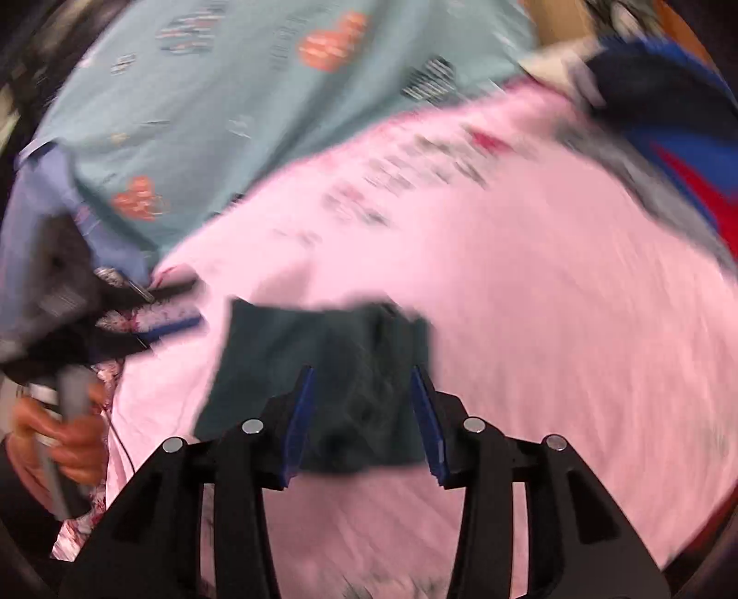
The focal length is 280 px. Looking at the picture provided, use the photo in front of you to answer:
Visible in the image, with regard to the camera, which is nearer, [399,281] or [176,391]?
[399,281]

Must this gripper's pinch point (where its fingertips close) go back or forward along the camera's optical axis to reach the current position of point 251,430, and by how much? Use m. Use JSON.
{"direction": "back", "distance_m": 0.056}

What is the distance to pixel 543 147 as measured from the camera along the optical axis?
13.35 inches

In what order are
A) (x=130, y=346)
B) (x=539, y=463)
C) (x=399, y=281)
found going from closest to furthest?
(x=539, y=463)
(x=130, y=346)
(x=399, y=281)

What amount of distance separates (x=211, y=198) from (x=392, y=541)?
71.6cm

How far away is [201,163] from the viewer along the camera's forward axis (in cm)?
50.4

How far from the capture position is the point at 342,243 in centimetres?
37.0

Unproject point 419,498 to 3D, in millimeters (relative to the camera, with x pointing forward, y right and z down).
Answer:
(157, 37, 136)

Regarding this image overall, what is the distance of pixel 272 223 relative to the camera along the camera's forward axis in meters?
0.49

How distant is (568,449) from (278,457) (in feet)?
0.28

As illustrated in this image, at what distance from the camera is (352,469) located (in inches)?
7.43

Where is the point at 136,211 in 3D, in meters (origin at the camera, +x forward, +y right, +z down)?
(0.526, -0.592, -0.229)

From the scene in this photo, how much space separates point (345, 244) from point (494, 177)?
0.23 metres

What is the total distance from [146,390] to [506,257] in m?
0.59

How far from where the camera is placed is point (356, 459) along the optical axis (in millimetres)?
189

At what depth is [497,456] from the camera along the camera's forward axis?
0.06 metres

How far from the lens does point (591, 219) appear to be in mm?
229

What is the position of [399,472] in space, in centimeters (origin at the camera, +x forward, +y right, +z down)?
(17.6, 2.5, 12.4)

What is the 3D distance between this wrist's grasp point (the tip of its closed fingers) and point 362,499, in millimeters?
120

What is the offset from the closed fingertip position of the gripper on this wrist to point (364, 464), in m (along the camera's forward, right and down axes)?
(0.057, -0.002, 0.086)

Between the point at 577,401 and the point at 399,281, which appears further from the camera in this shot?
the point at 399,281

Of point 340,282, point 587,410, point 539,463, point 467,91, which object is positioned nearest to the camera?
point 539,463

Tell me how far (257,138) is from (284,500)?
622 millimetres

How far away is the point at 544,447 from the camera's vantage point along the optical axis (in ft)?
0.21

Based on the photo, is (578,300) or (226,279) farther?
(226,279)

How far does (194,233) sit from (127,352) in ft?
1.91

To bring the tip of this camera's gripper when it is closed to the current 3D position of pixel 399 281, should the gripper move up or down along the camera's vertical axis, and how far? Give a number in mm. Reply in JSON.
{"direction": "up", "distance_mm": 56}
